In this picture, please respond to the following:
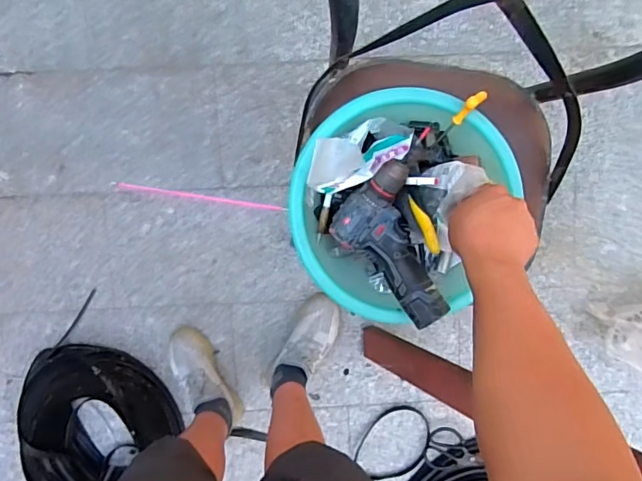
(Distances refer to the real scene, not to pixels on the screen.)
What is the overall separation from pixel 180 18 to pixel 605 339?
4.332 feet

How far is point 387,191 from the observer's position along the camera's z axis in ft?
2.140

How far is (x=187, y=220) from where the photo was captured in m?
1.230

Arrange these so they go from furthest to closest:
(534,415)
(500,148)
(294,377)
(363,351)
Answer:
(363,351) → (294,377) → (500,148) → (534,415)

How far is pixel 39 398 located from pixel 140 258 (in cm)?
39.3

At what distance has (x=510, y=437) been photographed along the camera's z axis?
0.371 m

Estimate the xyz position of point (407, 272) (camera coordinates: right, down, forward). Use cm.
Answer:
(11.6, 4.3, 65.6)

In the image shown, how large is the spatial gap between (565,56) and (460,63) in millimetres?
276

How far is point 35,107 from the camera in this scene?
3.860ft

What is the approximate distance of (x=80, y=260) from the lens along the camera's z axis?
1228 mm

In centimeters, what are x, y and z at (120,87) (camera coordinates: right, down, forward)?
(-48.3, -36.8, 117.8)

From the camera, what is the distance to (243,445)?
1.307 metres

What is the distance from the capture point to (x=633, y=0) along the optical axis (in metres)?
1.243

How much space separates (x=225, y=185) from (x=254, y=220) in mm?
113

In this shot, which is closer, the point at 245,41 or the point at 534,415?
the point at 534,415

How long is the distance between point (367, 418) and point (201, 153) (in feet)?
2.660

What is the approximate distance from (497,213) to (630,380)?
3.451 ft

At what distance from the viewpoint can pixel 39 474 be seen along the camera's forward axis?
1.131 m

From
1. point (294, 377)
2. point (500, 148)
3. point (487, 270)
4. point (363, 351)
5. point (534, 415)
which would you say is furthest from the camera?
point (363, 351)

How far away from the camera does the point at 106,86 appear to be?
117.9 centimetres

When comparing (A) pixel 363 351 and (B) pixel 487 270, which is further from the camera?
(A) pixel 363 351

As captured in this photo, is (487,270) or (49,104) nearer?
(487,270)

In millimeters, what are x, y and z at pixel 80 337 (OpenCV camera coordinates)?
(-615, 248, 1249)
